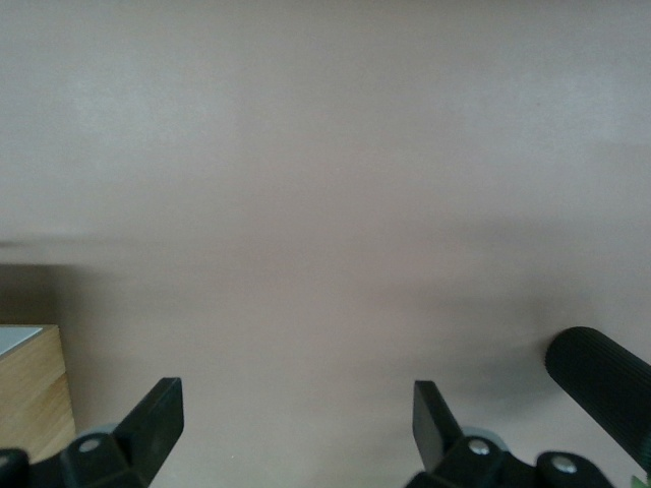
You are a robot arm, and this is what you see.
Measured in 3D, the distance from the box near (32, 391) to the black ribbed cylinder near (600, 381) is 711 millimeters.
The distance from the camera to the box near (32, 391) comes out to 506 millimeters.
In camera coordinates, the black ribbed cylinder near (600, 381) has a depth of 466 millimeters.
Seen from the camera, the spot at pixel (230, 194) lies at a depth of 511 millimeters.
